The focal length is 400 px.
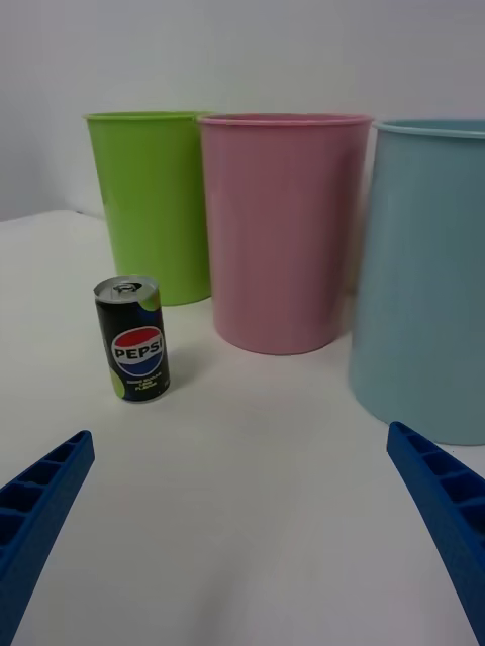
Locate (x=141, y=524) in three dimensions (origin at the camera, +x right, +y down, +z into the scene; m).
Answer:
(-0.062, 0.128, 0.255)

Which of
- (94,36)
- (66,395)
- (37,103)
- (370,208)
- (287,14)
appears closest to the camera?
(370,208)

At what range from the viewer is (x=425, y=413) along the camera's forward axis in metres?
0.303

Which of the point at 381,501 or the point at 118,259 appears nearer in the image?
the point at 381,501

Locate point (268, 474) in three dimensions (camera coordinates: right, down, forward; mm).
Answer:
(22, 108, 288)

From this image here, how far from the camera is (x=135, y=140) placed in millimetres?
411

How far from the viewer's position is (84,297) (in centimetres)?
54.2

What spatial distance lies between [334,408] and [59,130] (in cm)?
79.6

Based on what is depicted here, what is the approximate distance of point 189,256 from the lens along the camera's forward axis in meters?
0.490

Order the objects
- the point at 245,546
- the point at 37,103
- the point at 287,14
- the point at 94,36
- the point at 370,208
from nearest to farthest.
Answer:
the point at 245,546 < the point at 370,208 < the point at 287,14 < the point at 94,36 < the point at 37,103

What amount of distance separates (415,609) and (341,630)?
4.3 centimetres

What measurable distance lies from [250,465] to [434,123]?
315 mm

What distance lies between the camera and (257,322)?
0.405 meters

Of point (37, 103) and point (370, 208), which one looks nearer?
point (370, 208)

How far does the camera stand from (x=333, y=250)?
0.374 m

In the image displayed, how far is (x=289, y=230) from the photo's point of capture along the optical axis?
0.350 metres

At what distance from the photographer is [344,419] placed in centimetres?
33.6

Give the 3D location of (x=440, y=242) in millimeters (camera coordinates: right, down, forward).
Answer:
(125, -52, 244)

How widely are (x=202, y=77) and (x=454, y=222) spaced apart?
1.501 ft

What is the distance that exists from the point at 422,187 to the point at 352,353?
0.167 m

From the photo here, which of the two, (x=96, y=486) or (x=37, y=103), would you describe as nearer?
(x=96, y=486)

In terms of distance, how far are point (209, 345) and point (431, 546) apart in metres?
0.272

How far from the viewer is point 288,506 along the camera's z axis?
0.265 meters
